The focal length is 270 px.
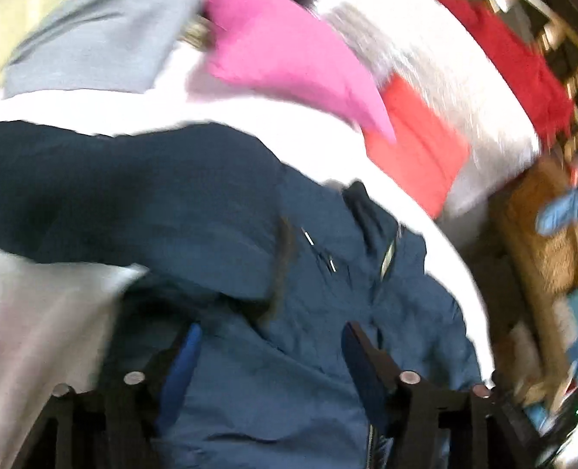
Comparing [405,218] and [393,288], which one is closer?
[393,288]

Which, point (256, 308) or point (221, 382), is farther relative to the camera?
point (256, 308)

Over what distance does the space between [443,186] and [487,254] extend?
1.925 feet

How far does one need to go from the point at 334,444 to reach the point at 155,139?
249 mm

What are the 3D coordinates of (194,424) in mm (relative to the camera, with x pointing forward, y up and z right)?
(103, -96, -47)

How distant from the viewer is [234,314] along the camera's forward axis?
6.16 inches

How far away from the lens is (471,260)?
1.099 metres

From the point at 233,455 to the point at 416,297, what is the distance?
0.291m

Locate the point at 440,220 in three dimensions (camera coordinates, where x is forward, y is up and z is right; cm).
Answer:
(104.0, 7.3, 67.7)

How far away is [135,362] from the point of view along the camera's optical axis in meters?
0.110

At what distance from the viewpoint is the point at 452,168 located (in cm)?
77.8

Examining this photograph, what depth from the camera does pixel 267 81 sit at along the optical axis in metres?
0.330

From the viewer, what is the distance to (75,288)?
0.120 meters

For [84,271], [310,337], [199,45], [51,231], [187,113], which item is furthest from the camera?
[199,45]

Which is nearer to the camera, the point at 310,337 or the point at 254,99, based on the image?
the point at 310,337

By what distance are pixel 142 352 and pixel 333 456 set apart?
142 millimetres

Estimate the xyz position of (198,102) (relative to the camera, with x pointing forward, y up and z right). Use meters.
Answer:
(0.328, 0.191, -0.124)

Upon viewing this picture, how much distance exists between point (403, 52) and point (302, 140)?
0.640 metres

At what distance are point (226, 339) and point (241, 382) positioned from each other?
0.027m

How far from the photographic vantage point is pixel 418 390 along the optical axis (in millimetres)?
62

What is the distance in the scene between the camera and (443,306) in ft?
1.074

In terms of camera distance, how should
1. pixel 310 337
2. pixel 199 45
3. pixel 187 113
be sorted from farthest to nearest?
1. pixel 199 45
2. pixel 187 113
3. pixel 310 337

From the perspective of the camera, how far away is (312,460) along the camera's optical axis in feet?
0.400
